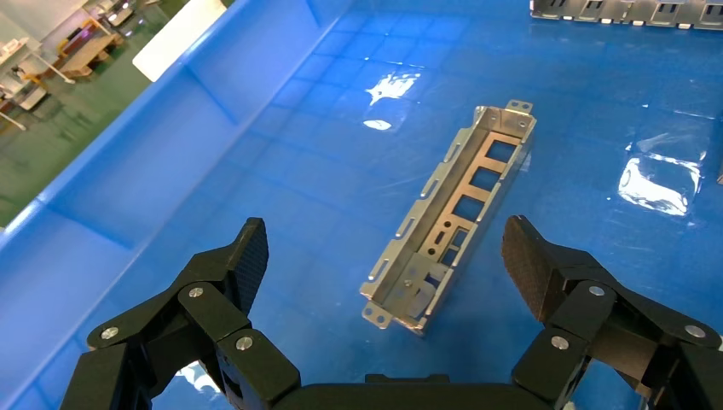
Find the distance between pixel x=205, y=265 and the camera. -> 12 centimeters.
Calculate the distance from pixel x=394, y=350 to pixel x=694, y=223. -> 15 centimeters.
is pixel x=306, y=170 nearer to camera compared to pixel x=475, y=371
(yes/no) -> No.
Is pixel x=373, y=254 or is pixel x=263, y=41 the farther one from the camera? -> Pixel x=263, y=41.
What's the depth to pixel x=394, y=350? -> 18 centimeters.
